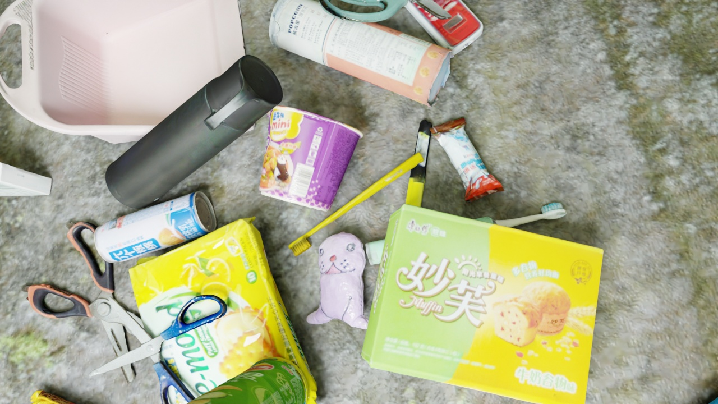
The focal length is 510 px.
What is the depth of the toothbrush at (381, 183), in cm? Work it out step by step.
Opposite edges: (292, 251), (423, 156)
Actual size across the view ~ 18.9 cm
Size in pixels = sqrt((423 - 292)**2 + (251 - 156)**2) = 162 px
Distance from the camera = focal length * actual size / size in pixels = 510 * 18.9 / 162 = 59.5 cm
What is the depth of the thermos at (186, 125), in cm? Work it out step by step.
Opposite edges: (113, 196), (273, 72)
Actual size across the view ~ 22.5 cm
Size in pixels = sqrt((273 - 113)**2 + (196 - 72)**2) = 202 px
Distance from the camera = focal length * actual size / size in pixels = 510 * 22.5 / 202 = 56.8 cm
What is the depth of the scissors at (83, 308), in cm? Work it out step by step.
Opposite edges: (23, 289), (134, 375)
Actual size across the view ~ 17.5 cm
Size in pixels = sqrt((134 - 23)**2 + (375 - 289)**2) = 140 px
Distance from the camera = focal length * actual size / size in pixels = 510 * 17.5 / 140 = 63.8 cm
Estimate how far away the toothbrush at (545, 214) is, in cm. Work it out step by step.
Opposite edges: (366, 255), (563, 206)
Actual size across the view ~ 22.6 cm
Size in pixels = sqrt((563 - 366)**2 + (255 - 206)**2) = 203 px
Distance from the camera = focal length * actual size / size in pixels = 510 * 22.6 / 203 = 56.8 cm
